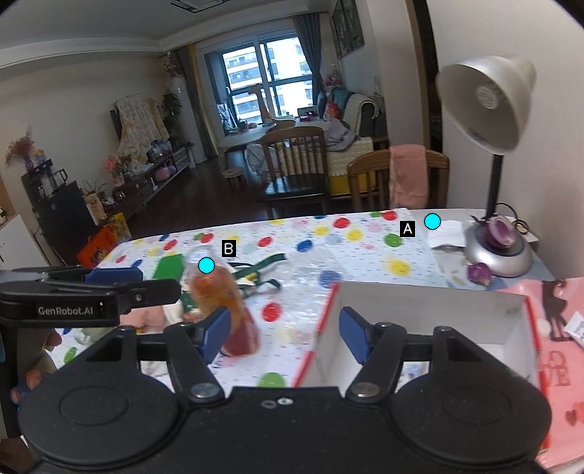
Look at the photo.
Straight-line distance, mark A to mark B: 52.0 cm.
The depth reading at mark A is 58.1 cm.
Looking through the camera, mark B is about 31.9 cm away.
